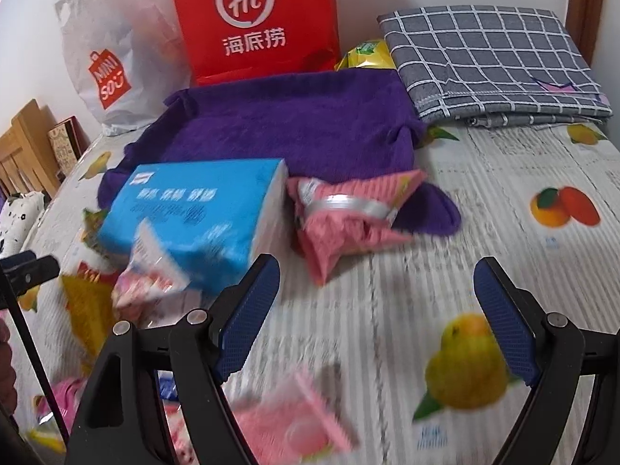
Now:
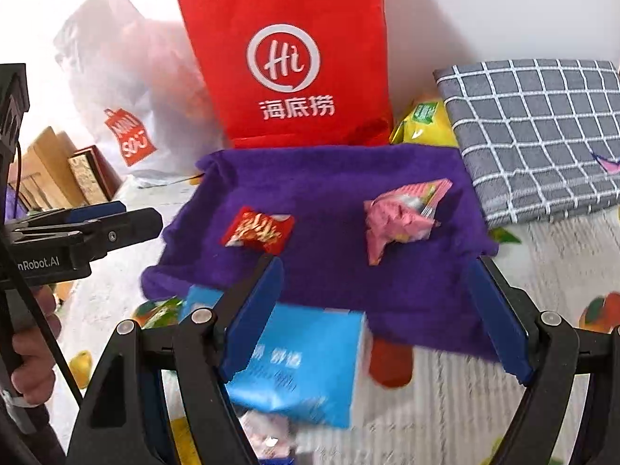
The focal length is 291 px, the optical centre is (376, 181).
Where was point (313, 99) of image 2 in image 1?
[267, 33]
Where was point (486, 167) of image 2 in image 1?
[418, 76]
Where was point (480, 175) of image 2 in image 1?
[413, 82]
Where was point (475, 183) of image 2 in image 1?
[408, 88]
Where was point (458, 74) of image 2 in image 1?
[398, 17]
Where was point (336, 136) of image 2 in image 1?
[287, 65]
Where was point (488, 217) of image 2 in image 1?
[421, 114]
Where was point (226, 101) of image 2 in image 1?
[195, 40]
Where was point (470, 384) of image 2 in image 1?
[405, 258]
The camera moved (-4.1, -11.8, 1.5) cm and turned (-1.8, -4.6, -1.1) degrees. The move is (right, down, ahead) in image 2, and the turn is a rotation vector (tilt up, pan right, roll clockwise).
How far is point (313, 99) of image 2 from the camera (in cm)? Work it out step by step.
Same point in image 1: (267, 33)
Lens distortion: too large to triangulate
Depth ~ 32.3 cm
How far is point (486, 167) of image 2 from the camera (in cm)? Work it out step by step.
Same point in image 1: (418, 76)
Lens distortion: too large to triangulate
Depth ~ 30.1 cm
